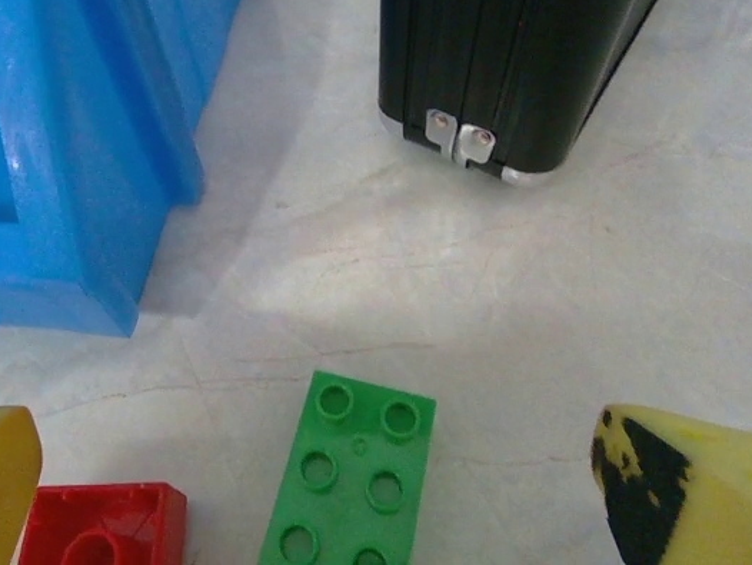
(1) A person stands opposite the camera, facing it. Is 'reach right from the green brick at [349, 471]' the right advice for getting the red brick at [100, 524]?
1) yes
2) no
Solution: 1
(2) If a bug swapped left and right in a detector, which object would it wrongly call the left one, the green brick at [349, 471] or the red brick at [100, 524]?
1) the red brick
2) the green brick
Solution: 2
